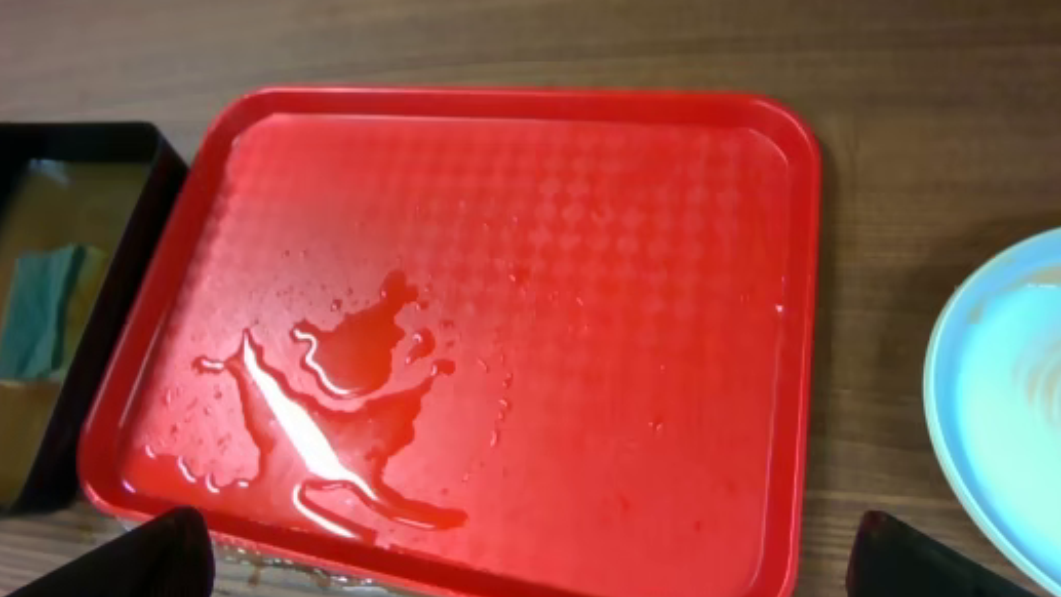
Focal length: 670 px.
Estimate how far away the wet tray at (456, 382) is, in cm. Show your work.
True size ≈ 29.8 cm
Edge pixels: (419, 589), (536, 92)
Size in the image = sqrt((536 - 419)^2 + (589 - 92)^2) = 511 px
Depth = focal length * true size / size in the image = 670 * 29.8 / 511 = 39.1 cm
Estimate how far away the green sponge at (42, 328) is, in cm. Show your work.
True size ≈ 8.9 cm
Edge pixels: (29, 382), (64, 247)
Size in the image = sqrt((64 - 29)^2 + (382 - 247)^2) = 139 px
Depth = focal length * true size / size in the image = 670 * 8.9 / 139 = 42.9 cm
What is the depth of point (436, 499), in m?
0.35
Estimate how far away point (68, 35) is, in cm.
58.1
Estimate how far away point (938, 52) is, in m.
0.39
